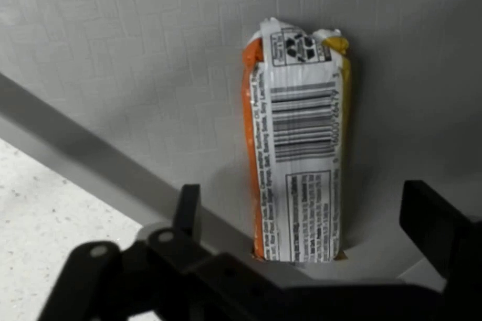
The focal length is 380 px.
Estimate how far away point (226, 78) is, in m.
0.17
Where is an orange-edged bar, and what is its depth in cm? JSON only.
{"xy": [302, 143], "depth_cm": 15.7}
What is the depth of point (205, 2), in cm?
15.6
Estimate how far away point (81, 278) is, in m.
0.10
